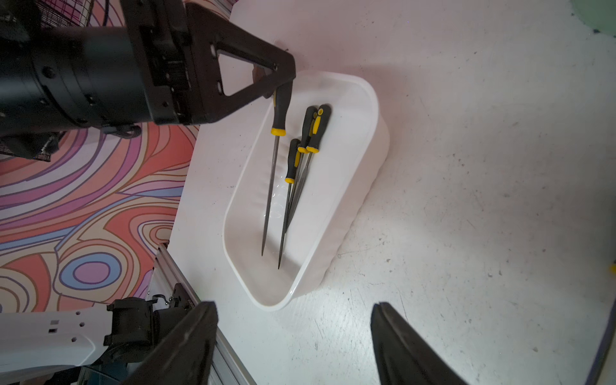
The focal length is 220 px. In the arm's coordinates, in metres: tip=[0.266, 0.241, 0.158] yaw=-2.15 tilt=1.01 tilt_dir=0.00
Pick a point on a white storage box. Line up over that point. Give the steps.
White storage box: at (354, 174)
Going straight down, the gripper lands at: (405, 292)
Error right in the picture ≈ -0.013 m
Error up in the picture ≈ 0.094 m
Picture right, in the arm's axes = (cos(yaw), sin(yaw)) = (cos(-2.15), sin(-2.15)) = (-0.547, -0.837)
Picture up, in the arm's axes = (-sin(yaw), cos(yaw)) = (0.837, -0.547)
Move = error right × picture right + error up × picture up = -0.013 × (-0.547, -0.837) + 0.094 × (0.837, -0.547) = (0.086, -0.041) m
Goal = tip + move = (0.266, 0.241) + (0.086, -0.041) = (0.352, 0.200) m
Length of the move = √(0.086² + (-0.041)²) = 0.095 m
Lined up before the move (within 0.02 m)? 0.095 ≥ 0.02, so no
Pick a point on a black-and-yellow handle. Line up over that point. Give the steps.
Black-and-yellow handle: at (294, 154)
Going straight down, the gripper lands at: (405, 292)
Error right in the picture ≈ -0.129 m
Error up in the picture ≈ 0.170 m
Picture right, in the arm's axes = (cos(yaw), sin(yaw)) = (cos(-2.15), sin(-2.15)) = (-0.547, -0.837)
Picture up, in the arm's axes = (-sin(yaw), cos(yaw)) = (0.837, -0.547)
Move = error right × picture right + error up × picture up = -0.129 × (-0.547, -0.837) + 0.170 × (0.837, -0.547) = (0.213, 0.015) m
Goal = tip + move = (0.266, 0.241) + (0.213, 0.015) = (0.479, 0.256) m
Length of the move = √(0.213² + 0.015²) = 0.214 m
Lined up before the move (within 0.02 m)? 0.214 ≥ 0.02, so no
